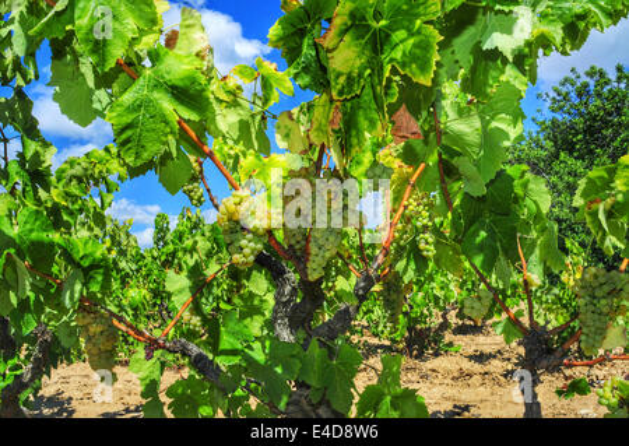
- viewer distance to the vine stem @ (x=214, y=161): 38 in.
